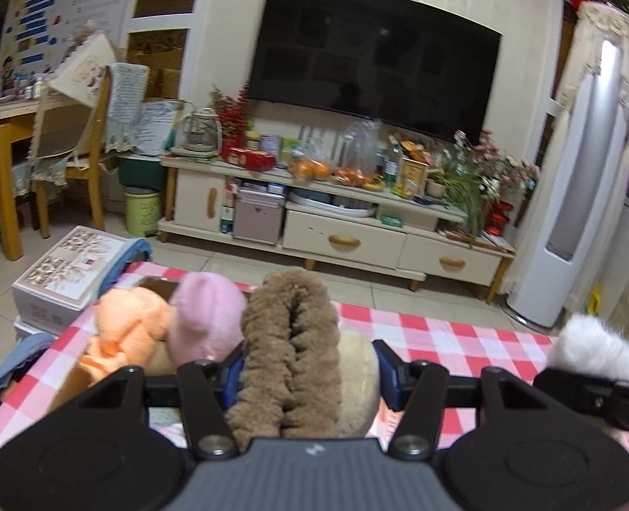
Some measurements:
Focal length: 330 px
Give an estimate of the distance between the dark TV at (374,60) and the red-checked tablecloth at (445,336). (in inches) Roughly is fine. Estimated: 53 inches.
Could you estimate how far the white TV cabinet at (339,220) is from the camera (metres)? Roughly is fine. That's 1.39 metres.
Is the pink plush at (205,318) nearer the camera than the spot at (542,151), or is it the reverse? The pink plush at (205,318), I think.
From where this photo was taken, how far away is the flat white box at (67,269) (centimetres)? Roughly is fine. It's about 48 centimetres away.
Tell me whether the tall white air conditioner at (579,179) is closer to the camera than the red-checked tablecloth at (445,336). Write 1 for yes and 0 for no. 0
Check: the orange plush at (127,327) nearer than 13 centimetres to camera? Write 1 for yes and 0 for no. 0
